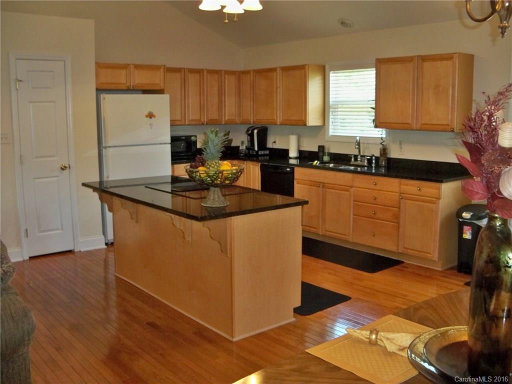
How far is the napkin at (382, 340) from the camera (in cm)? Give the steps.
Edges: (346, 329), (416, 337)
Real size ~ 24.2 cm
Size in pixels = sqrt((416 - 346)**2 + (337 - 329)**2) = 70 px
Focal length ~ 520 px
Depth = focal length * real size / size in pixels = 520 * 24.2 / 70 = 179.8 cm
